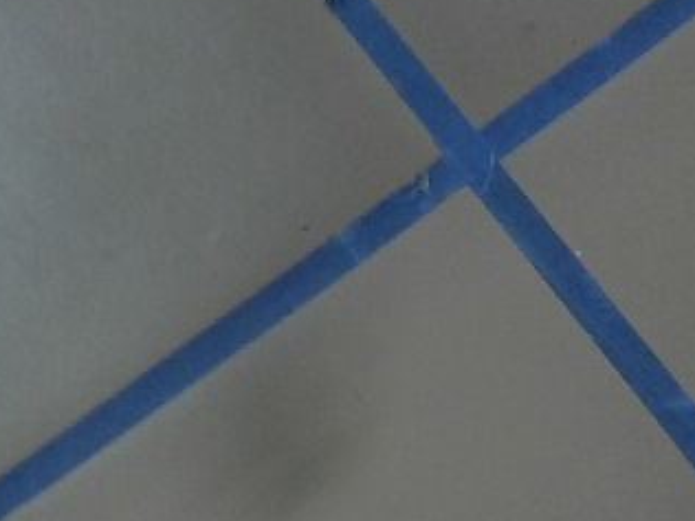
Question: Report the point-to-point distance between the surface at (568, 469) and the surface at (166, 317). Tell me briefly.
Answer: Best guess: 4.3 in.

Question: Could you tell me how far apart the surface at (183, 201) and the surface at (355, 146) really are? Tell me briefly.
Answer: 1.9 in

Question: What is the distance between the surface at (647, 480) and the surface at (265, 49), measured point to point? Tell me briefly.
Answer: Estimated: 5.8 in.

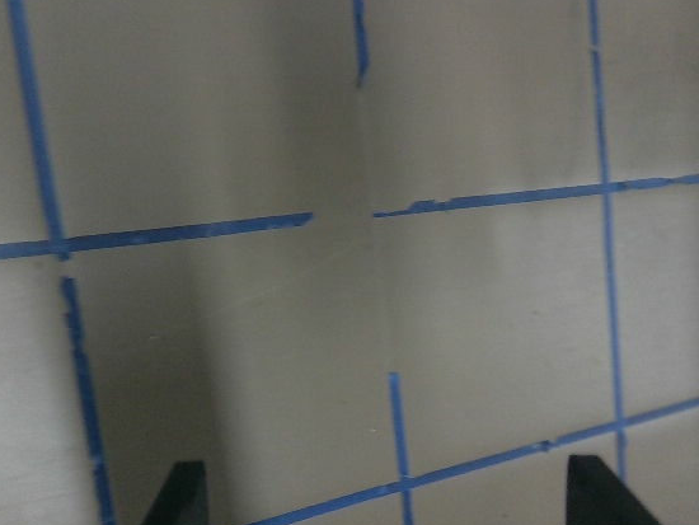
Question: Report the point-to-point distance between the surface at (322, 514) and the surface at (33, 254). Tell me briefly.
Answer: Best guess: 12.0 in.

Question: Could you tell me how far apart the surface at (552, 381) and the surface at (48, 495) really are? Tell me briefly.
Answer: 17.4 in

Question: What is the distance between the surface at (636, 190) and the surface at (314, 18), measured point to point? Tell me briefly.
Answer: Estimated: 14.3 in.

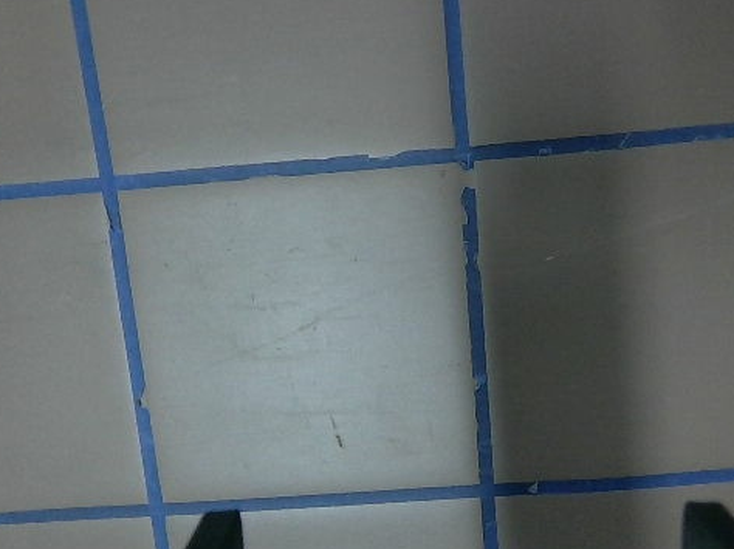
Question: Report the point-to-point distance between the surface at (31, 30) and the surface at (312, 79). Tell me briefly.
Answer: Best guess: 7.3 in.

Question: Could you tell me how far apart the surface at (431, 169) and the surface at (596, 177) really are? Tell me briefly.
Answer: 4.3 in

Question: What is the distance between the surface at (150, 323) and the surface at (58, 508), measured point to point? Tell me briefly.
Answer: Estimated: 6.3 in.

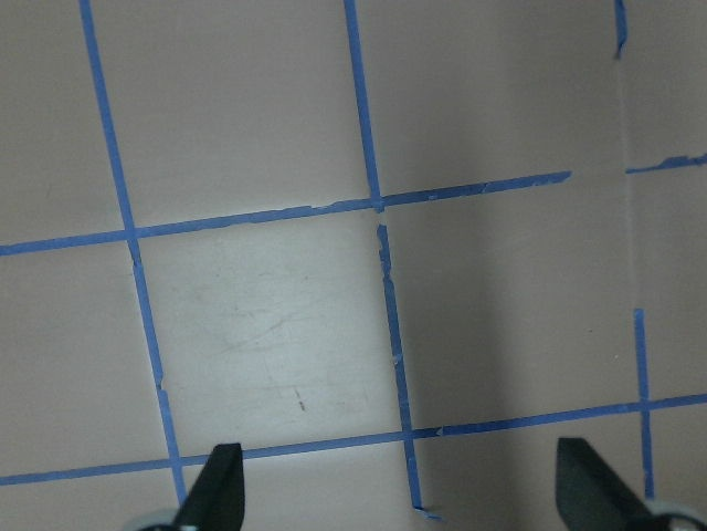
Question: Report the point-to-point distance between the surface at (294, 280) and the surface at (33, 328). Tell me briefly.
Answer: Best guess: 10.4 in.

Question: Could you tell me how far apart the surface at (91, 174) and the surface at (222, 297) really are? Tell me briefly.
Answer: 6.7 in

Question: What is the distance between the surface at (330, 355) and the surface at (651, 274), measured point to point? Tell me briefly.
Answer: Estimated: 12.7 in.

